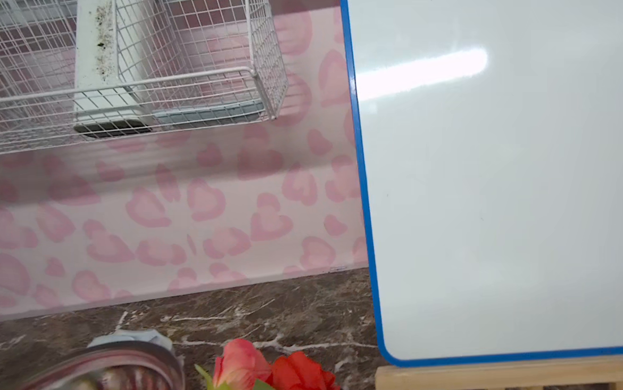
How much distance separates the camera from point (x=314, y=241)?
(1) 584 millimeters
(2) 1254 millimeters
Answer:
1
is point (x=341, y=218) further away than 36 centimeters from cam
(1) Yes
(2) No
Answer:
1
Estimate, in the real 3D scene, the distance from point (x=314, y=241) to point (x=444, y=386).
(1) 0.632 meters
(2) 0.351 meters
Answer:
2
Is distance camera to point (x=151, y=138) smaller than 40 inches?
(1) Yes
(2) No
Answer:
1
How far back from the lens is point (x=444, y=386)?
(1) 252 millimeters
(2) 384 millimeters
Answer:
1
